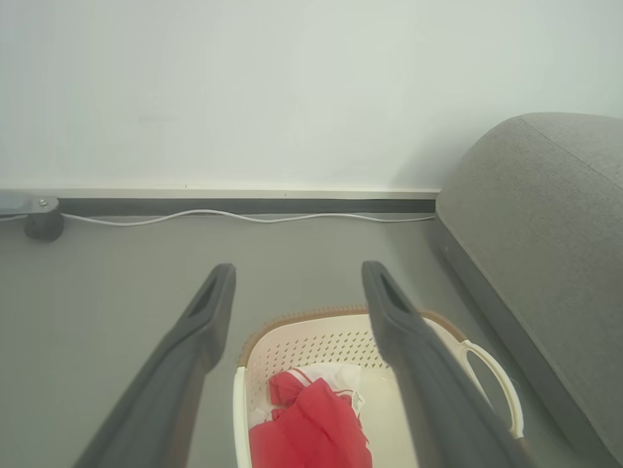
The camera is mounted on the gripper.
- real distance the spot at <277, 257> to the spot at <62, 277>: 15.2 in.
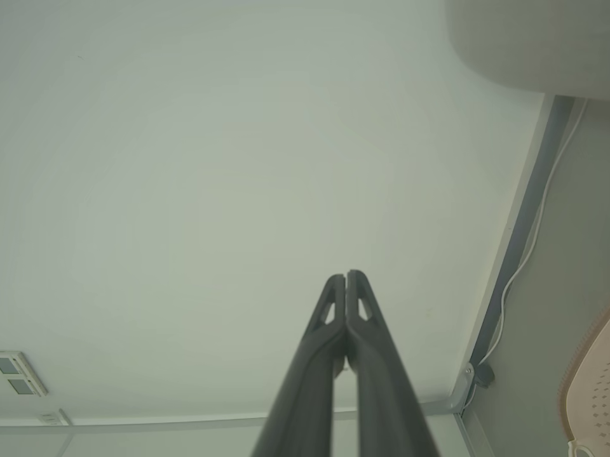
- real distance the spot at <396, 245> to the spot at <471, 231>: 7.3 in.
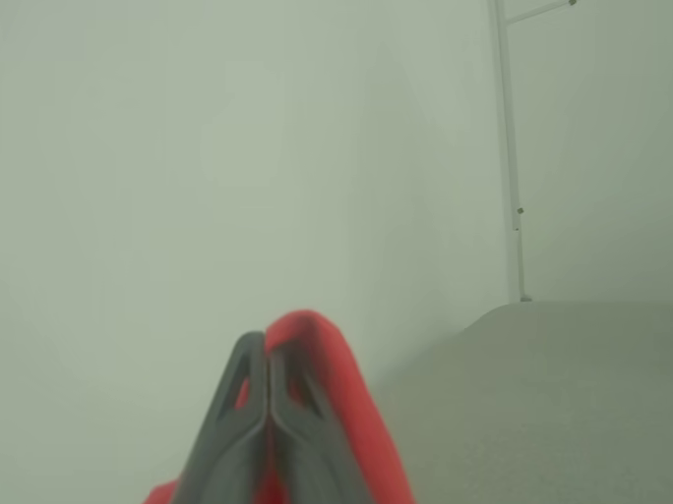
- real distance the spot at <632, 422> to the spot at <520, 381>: 7.6 in.
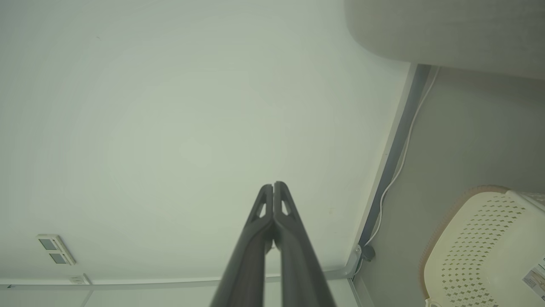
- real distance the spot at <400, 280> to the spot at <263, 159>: 26.0 in.
